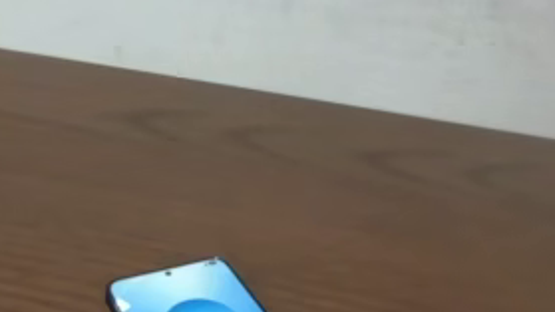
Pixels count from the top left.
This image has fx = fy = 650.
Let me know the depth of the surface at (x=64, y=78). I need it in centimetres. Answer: around 56 cm
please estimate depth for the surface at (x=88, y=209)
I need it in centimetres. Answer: around 40 cm
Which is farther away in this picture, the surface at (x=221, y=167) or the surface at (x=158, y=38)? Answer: the surface at (x=158, y=38)
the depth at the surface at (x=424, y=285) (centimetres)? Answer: around 42 cm
